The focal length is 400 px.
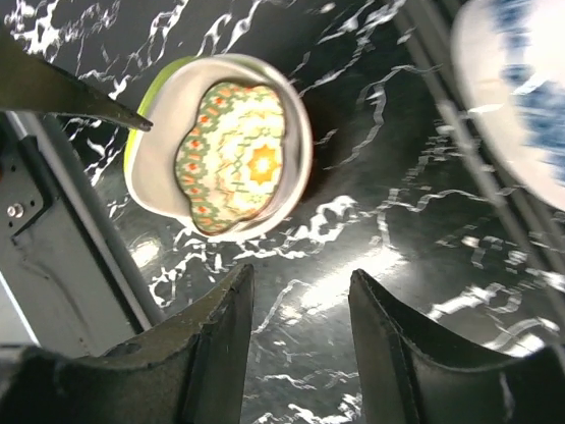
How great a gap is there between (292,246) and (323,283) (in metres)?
0.037

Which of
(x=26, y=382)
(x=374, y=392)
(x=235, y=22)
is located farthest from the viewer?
(x=235, y=22)

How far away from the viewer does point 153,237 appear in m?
0.358

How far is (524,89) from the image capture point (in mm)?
145

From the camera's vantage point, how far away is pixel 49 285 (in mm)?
409

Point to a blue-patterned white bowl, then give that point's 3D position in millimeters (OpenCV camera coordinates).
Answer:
(549,84), at (97, -46, 140)

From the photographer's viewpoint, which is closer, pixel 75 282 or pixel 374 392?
pixel 374 392

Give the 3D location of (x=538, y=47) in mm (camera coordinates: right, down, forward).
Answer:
(94, -61, 142)

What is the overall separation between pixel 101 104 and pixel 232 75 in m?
0.102

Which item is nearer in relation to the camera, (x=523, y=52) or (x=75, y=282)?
(x=523, y=52)

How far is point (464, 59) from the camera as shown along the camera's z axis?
16.1 cm

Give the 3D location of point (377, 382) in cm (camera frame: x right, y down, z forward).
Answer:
(2.2, 4.0, 9.1)

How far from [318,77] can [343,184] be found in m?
0.079

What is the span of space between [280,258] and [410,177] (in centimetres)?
11.6

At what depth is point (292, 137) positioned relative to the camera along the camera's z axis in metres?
0.232

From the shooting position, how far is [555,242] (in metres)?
0.239

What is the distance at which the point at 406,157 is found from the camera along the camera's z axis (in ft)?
0.883

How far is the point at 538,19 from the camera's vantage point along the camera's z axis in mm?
144
